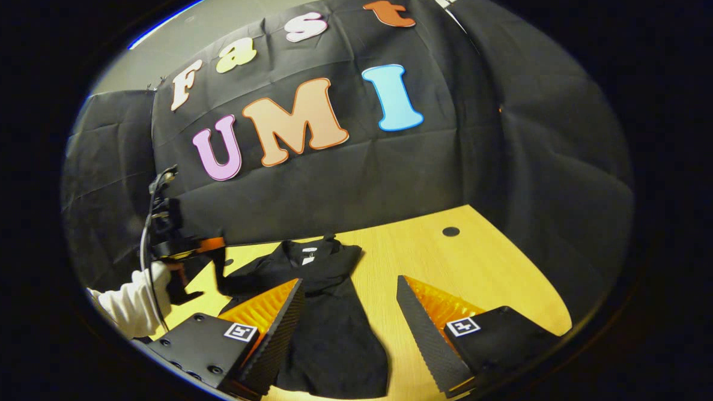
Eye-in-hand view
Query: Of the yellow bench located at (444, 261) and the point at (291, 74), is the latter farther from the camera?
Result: Yes
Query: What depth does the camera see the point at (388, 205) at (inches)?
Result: Close to 28.1 in.
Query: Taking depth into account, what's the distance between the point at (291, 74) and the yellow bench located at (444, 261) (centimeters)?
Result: About 84.4 cm apart.
